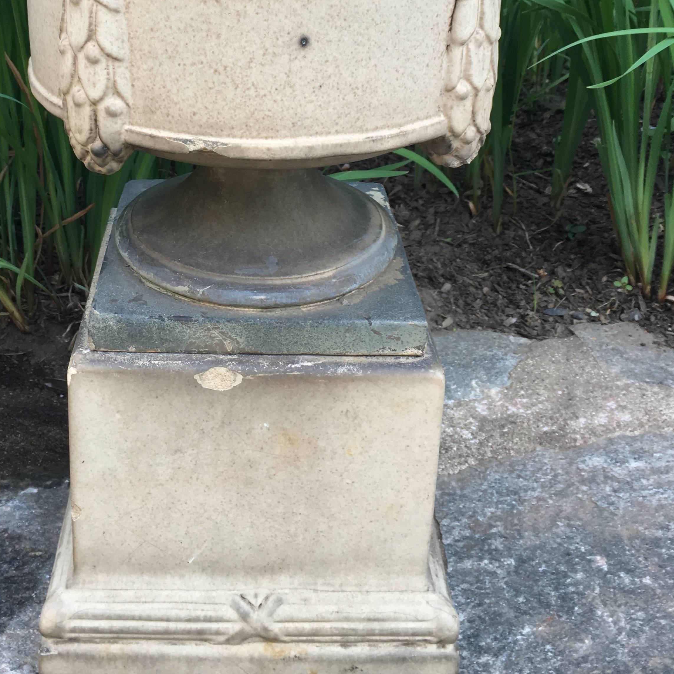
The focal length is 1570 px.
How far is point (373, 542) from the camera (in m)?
1.28
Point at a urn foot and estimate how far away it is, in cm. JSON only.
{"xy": [255, 236], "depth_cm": 130.3}
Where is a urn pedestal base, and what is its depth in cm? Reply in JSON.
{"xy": [252, 506], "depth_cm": 127.3}
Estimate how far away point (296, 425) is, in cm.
125.3
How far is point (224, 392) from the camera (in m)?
1.24
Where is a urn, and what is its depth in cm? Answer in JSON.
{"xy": [265, 59], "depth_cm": 112.6}
